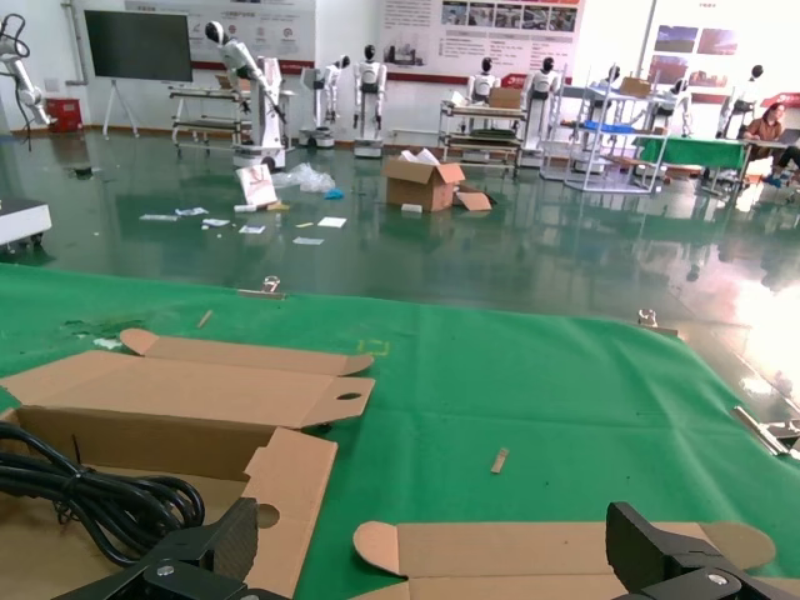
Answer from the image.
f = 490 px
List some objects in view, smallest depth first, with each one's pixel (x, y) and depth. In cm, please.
- black cable: [125, 518], 32.4 cm
- flat cardboard piece: [41, 558], 32.6 cm
- open cardboard box: [506, 560], 34.7 cm
- open cardboard box: [214, 416], 39.9 cm
- flat cardboard piece: [173, 376], 50.5 cm
- open cardboard box: [431, 188], 402.7 cm
- flat cardboard piece: [473, 201], 434.8 cm
- humanoid robot: [678, 96], 469.1 cm
- humanoid robot: [743, 101], 471.4 cm
- clear plastic bag: [304, 175], 480.1 cm
- humanoid robot: [266, 146], 505.2 cm
- humanoid robot: [539, 86], 514.9 cm
- flat cardboard piece: [499, 96], 538.6 cm
- black display screen: [123, 45], 543.5 cm
- red plastic crate: [66, 113], 561.3 cm
- humanoid robot: [370, 75], 582.0 cm
- humanoid robot: [319, 81], 590.0 cm

